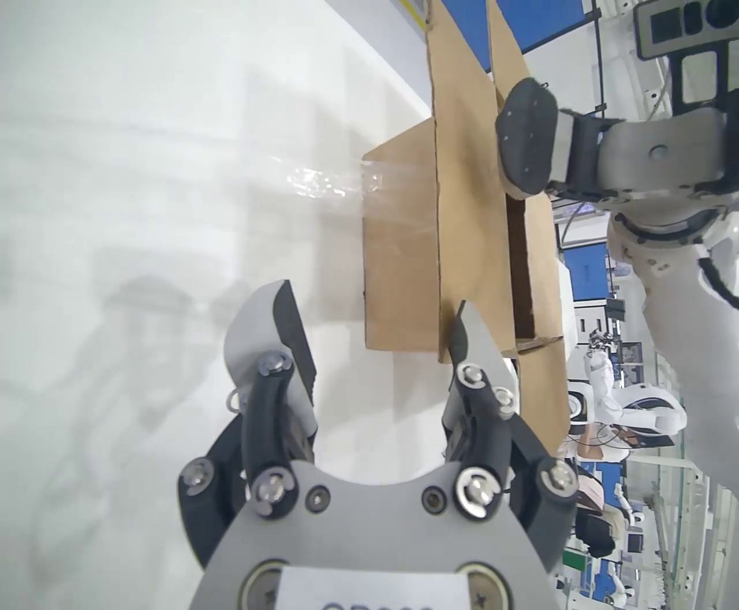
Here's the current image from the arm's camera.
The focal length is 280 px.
The depth of the surface at (100, 229) is 6.1 inches.
Comparing how far the surface at (668, 274) and the surface at (630, 357) are from the camera, the farther is the surface at (630, 357).
The range from the camera to the surface at (166, 508) is 6.5 inches.
The surface at (478, 284) is at a depth of 7.3 inches.
The range from the camera to the surface at (626, 45) is 150.2 inches.
The surface at (80, 183) appears at a camera distance of 5.8 inches.
